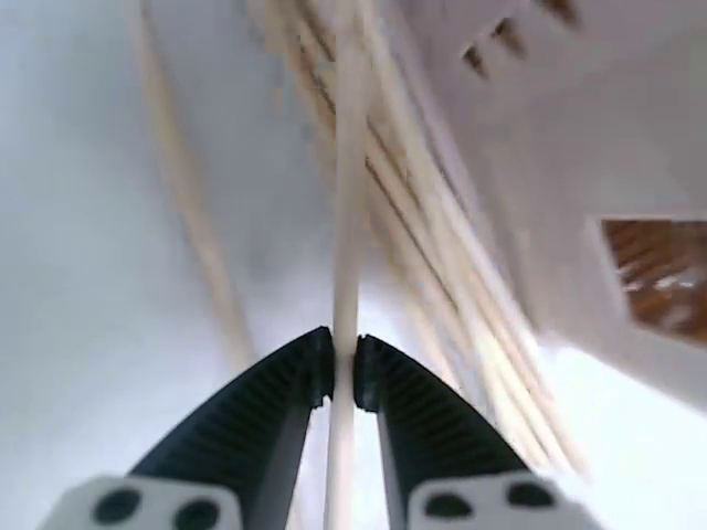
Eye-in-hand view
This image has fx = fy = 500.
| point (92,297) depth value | 131 millimetres. |
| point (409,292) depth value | 152 millimetres. |
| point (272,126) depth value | 137 millimetres. |
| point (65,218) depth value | 128 millimetres. |
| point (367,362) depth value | 123 millimetres. |
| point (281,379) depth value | 112 millimetres. |
